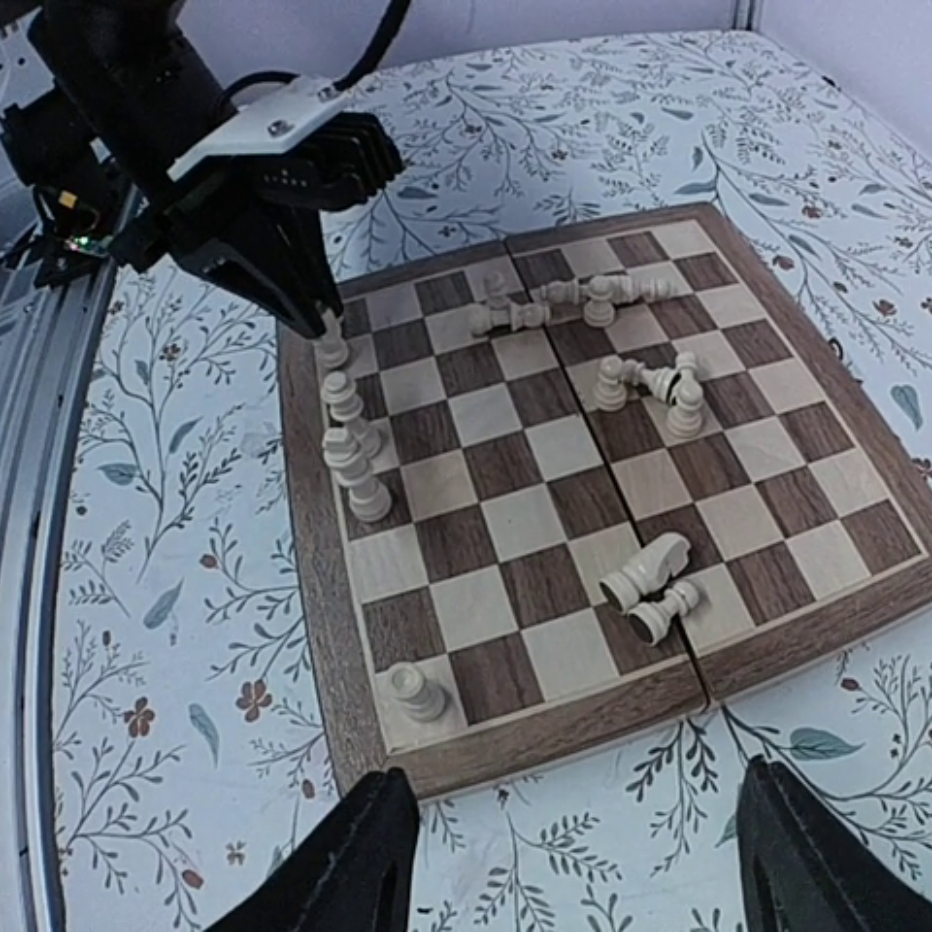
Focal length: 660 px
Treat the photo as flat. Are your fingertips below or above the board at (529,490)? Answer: below
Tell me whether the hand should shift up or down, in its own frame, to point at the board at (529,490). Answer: down
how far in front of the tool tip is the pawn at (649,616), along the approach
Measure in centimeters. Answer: 12.9 cm
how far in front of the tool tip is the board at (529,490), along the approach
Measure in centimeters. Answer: 19.2 cm
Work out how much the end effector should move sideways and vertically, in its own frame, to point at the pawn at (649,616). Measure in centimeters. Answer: right 3.1 cm, down 6.5 cm
